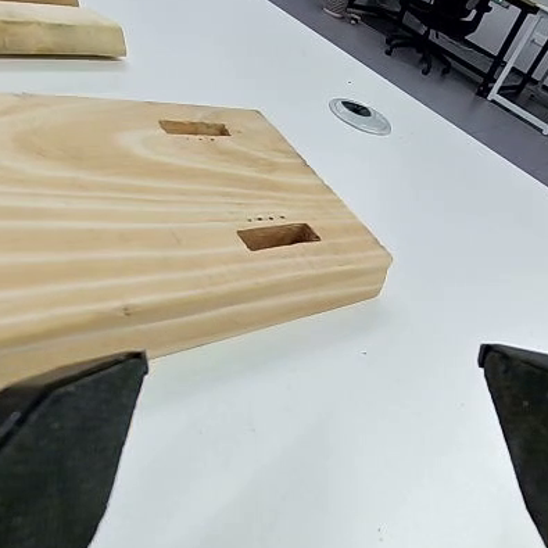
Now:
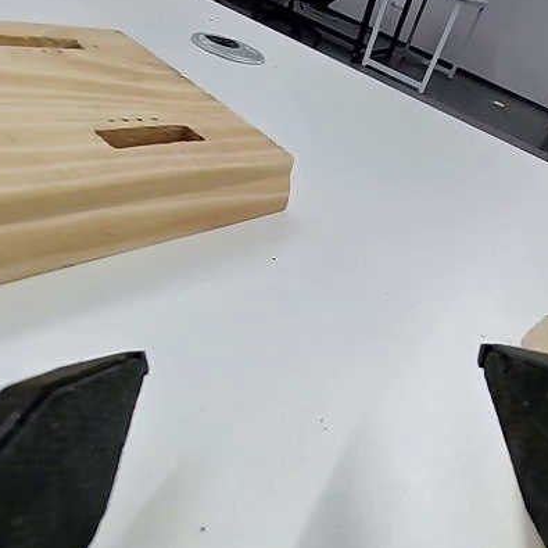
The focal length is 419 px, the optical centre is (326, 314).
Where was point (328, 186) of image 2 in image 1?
[426, 271]
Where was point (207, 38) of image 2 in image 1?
[343, 104]
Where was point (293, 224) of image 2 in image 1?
[386, 309]
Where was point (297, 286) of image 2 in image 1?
[379, 379]
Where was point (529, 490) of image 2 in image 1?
on the gripper
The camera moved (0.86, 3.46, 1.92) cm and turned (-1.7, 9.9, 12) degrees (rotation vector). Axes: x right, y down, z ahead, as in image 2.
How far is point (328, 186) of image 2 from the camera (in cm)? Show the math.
Match in image 1: (426, 271)
Lens distortion: small
Corrected for the turn = (426, 271) rotated by (1.7, -9.9, -12) degrees = (340, 248)
Shift in y = 248 - 186 = 62 px
Pixels from centre = 248 - 314 = -66 px
Depth = (focal length * move down - pixels from centre * move ahead) / shift = (419 * 3.46 - (-66) * 1.92) / 62 = (1449.74 - (-126.72)) / 62 = 1576.46 / 62 = 25.4 cm
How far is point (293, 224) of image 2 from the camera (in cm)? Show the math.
Match in image 1: (386, 309)
Lens distortion: small
Corrected for the turn = (386, 309) rotated by (1.7, -9.9, -12) degrees = (310, 292)
Shift in y = 292 - 224 = 68 px
Pixels from centre = 292 - 314 = -22 px
Depth = (focal length * move down - pixels from centre * move ahead) / shift = (419 * 3.46 - (-22) * 1.92) / 68 = (1449.74 - (-42.24)) / 68 = 1491.98 / 68 = 21.9 cm
